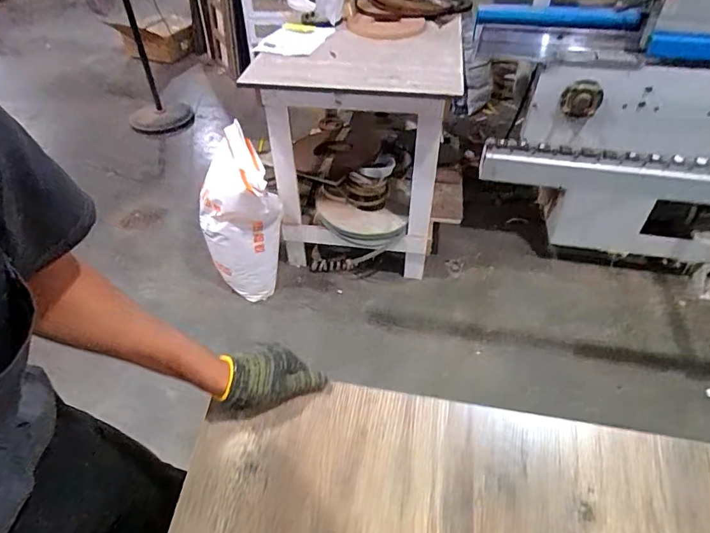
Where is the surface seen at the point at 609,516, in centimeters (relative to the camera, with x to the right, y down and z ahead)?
(31.5, 30.9, 57.5)

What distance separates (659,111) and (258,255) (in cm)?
147.2

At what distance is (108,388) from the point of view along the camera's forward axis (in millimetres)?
1452

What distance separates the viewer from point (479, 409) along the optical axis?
631 mm

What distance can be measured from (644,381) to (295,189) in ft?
4.63

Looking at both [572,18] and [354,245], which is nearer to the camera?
[572,18]

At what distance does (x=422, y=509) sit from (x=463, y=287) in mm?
1466

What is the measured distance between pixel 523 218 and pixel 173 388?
5.604 feet

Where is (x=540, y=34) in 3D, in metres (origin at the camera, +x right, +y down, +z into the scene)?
(0.632, -0.792, 1.585)

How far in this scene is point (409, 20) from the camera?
1.82 metres

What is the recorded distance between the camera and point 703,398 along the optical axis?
1572 mm

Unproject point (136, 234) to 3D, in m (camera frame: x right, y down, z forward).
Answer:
(-1.007, -0.150, 2.149)

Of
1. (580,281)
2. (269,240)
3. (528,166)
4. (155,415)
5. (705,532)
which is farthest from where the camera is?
(580,281)

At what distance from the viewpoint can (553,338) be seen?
1789 millimetres

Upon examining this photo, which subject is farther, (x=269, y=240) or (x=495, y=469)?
(x=269, y=240)

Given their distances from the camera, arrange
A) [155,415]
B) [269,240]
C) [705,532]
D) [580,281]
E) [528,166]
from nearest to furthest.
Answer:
[705,532] → [528,166] → [155,415] → [269,240] → [580,281]

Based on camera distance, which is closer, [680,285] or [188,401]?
[188,401]

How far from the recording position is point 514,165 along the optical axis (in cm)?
116.0

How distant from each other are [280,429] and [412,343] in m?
1.21

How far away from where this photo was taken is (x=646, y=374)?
1.62 meters

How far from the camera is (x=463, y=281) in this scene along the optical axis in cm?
201.2

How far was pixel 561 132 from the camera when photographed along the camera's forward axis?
67.71 inches

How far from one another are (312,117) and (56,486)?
2042 mm
